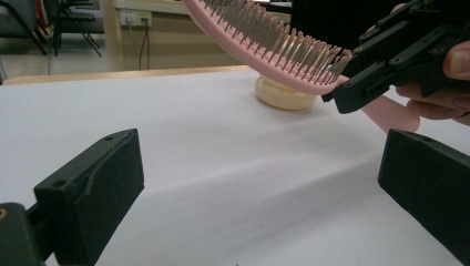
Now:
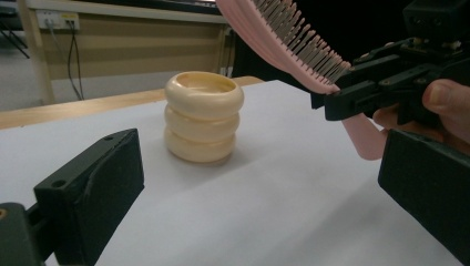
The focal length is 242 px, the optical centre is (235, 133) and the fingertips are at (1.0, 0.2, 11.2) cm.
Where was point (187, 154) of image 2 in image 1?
[277, 99]
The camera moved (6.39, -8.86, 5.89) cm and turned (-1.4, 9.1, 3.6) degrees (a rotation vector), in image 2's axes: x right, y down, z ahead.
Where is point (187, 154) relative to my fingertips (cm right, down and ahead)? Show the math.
In image 1: (277, 99)
Lens distortion: small
With the camera's turn undone = (277, 99) rotated by (1.4, -9.1, -3.6) degrees = (236, 92)
Shift in y = 92 − 154 = -62 px
Pixels from centre = 92 − 133 = -41 px
Depth = (focal length × move down − pixels from centre × move ahead) / shift = (242 × (-8.86) − (-41) × 5.89) / (-62) = (-2144.12 − (-241.49)) / (-62) = -1902.63 / (-62) = 30.7 cm
Right of the camera = (x − centre x) × depth / focal length = (187 − 235) × 30.7 / 242 = -6.1 cm
Down from the camera = (y − centre y) × depth / focal length = (154 − 133) × 30.7 / 242 = 2.7 cm
From the fingertips = (right, down, depth) − fingertips = (-6.1, 2.7, 30.7) − (1.0, 0.2, 11.2) = (-7.1, 2.5, 19.5) cm
Would the fingertips close on that exact spot? no
